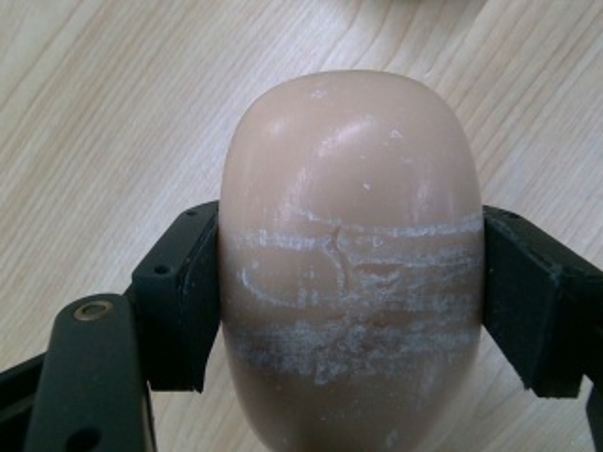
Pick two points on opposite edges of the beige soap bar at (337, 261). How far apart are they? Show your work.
True span: about 4.8 cm
Opposite edges: (221, 261), (481, 261)
Apparent span = 481 - 221 = 260 px
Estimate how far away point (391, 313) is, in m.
0.069
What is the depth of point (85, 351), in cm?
5.7
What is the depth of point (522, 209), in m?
0.146
